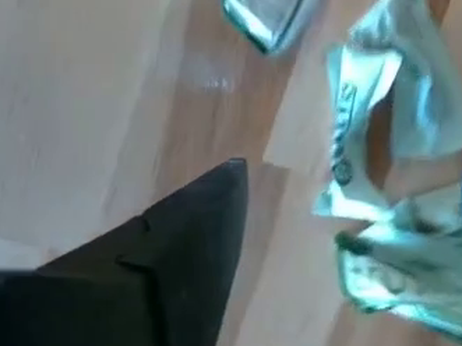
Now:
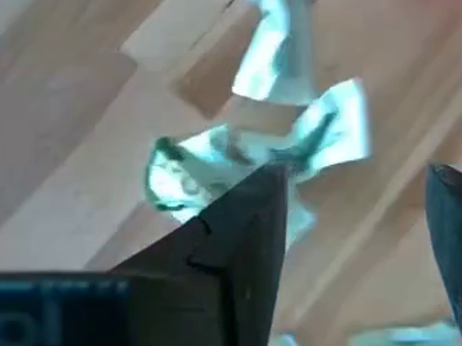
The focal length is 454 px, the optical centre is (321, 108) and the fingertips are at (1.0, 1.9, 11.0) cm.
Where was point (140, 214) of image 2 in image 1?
[345, 320]
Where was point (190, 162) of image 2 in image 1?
[379, 252]
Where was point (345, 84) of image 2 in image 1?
out of view
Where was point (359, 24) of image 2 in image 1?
out of view
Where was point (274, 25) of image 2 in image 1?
[412, 71]
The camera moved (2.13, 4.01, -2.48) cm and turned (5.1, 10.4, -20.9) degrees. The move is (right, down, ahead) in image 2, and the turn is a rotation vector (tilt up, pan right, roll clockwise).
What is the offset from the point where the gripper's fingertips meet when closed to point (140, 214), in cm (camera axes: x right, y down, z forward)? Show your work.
Match in image 1: (345, 320)
Lens distortion: small
With the camera's turn undone = (345, 320) rotated by (-5.1, -10.4, 20.9) degrees = (172, 355)
Parallax in y = 355 - 214 = 141 px
Pixels from centre = 355 - 108 = 247 px
Depth = (focal length * move down - pixels from centre * move ahead) / parallax = (454 * 4.01 - 247 * (-2.48)) / 141 = (1820.54 - (-612.56)) / 141 = 2433.1 / 141 = 17.3 cm
Right of the camera = (x - centre x) * depth / focal length = (140 - 321) * 17.3 / 454 = -6.9 cm
Down from the camera = (y - centre y) * depth / focal length = (214 - 108) * 17.3 / 454 = 4.0 cm
Offset = (right, down, depth) - fingertips = (-6.9, 4.0, 17.3) - (1.0, 1.9, 11.0) = (-7.9, 2.1, 6.3) cm
Between the fingers? no
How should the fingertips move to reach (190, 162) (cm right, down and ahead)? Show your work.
Match in image 1: (379, 252)
Lens distortion: small
With the camera's turn undone = (379, 252) rotated by (-5.1, -10.4, 20.9) degrees = (234, 294)
Parallax in y = 294 - 162 = 132 px
Pixels from centre = 294 - 108 = 186 px
Depth = (focal length * move down - pixels from centre * move ahead) / parallax = (454 * 4.01 - 186 * (-2.48)) / 132 = (1820.54 - (-461.28)) / 132 = 2281.82 / 132 = 17.3 cm
Right of the camera = (x - centre x) * depth / focal length = (190 - 321) * 17.3 / 454 = -5.0 cm
Down from the camera = (y - centre y) * depth / focal length = (162 - 108) * 17.3 / 454 = 2.1 cm
Offset = (right, down, depth) - fingertips = (-5.0, 2.1, 17.3) - (1.0, 1.9, 11.0) = (-6.0, 0.2, 6.3) cm
Between the fingers? no
